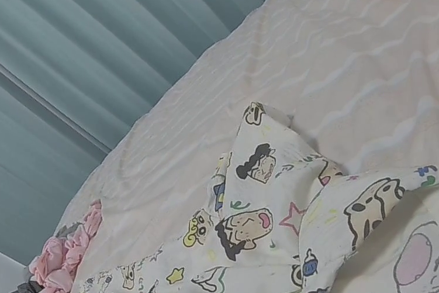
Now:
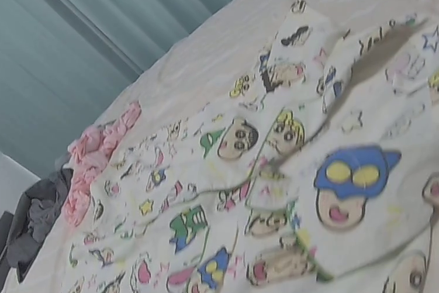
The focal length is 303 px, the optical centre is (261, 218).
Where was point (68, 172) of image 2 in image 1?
[36, 287]
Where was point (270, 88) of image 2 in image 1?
[230, 253]
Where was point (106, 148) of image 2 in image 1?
[69, 265]
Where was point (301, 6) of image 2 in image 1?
[257, 114]
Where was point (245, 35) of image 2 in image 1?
[201, 129]
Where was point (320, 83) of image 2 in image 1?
[295, 266]
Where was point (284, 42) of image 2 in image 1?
[241, 172]
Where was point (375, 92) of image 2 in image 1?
out of view
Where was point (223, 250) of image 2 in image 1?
out of view
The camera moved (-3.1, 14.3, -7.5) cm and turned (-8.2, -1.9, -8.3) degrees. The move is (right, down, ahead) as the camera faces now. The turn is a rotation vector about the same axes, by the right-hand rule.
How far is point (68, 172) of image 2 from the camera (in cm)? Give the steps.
Same point in image 1: (36, 287)
Lens distortion: too large to triangulate
Depth ≈ 90.7 cm
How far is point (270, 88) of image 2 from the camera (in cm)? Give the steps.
Same point in image 1: (230, 253)
Lens distortion: too large to triangulate
Depth ≈ 34.6 cm
